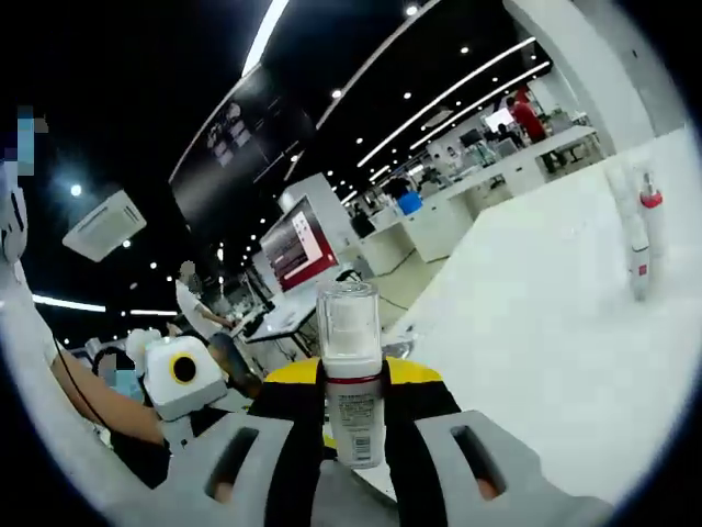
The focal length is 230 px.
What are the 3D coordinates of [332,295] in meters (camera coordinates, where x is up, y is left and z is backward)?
(-0.015, 0.009, -0.097)

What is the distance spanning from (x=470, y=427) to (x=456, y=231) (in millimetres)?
2967

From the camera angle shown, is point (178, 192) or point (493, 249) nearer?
point (493, 249)

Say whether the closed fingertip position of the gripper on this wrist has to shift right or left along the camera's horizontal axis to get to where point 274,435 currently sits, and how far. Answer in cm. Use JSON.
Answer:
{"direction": "left", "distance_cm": 3.4}

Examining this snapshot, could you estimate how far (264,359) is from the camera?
69.44 inches

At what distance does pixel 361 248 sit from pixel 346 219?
50.20 inches

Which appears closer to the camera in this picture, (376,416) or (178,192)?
(376,416)

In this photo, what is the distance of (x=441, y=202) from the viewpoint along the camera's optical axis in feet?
8.647

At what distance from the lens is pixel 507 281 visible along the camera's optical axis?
1.413ft

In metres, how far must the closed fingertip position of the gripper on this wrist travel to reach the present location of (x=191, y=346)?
0.154

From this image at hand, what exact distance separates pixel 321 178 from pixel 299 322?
16.985ft

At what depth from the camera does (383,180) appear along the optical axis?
5436mm

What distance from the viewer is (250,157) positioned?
0.593 m

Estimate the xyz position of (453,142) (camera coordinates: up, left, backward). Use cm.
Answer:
(304.8, -261.2, -509.4)

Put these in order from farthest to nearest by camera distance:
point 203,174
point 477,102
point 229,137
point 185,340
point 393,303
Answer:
point 477,102 > point 393,303 > point 203,174 > point 229,137 > point 185,340

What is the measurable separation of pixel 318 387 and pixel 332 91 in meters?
3.331

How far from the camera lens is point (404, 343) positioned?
486 mm

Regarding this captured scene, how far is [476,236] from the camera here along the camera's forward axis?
0.804m

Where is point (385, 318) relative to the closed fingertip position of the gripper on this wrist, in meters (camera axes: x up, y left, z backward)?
(-0.611, -0.349, -2.390)

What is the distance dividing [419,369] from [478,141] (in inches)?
249.81

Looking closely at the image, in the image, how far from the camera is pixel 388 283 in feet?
11.680

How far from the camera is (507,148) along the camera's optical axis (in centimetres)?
316.5

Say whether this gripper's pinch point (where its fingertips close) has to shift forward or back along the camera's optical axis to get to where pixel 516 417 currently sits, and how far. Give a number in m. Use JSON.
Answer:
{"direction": "forward", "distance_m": 0.042}

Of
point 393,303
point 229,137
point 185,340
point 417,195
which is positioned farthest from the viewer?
point 417,195

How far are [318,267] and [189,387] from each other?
0.557 m

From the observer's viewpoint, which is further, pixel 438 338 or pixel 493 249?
pixel 493 249

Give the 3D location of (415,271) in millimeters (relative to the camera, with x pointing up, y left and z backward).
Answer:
(-185, -917, -3358)
